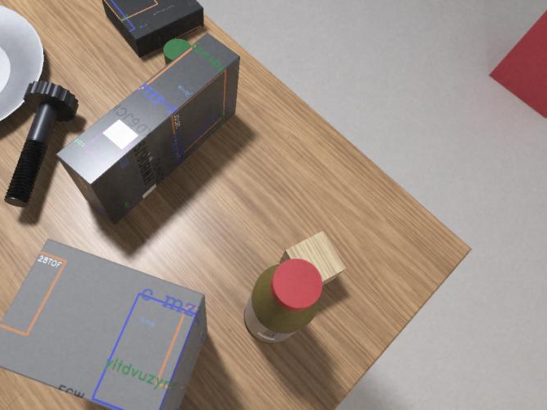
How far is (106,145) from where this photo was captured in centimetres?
33.3

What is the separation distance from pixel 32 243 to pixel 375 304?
31.9cm

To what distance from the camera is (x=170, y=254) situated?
0.40 metres

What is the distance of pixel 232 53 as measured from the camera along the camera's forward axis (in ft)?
1.26

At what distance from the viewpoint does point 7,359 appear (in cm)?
19.9

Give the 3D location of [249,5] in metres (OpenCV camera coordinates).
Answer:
(-0.094, -0.780, 1.686)

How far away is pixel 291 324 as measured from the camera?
0.931ft

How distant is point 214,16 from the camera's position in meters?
1.64

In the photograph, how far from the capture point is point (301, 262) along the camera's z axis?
0.871ft

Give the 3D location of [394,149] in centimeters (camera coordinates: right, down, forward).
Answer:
(41.4, -19.1, 151.0)

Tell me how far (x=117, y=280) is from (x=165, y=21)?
1.133 ft

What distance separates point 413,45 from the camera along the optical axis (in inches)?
67.29

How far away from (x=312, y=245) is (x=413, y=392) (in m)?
1.02

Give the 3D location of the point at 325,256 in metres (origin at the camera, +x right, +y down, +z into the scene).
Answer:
(0.044, 0.044, 0.375)

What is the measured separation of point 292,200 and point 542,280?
1278 mm

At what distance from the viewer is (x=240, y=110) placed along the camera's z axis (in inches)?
18.41
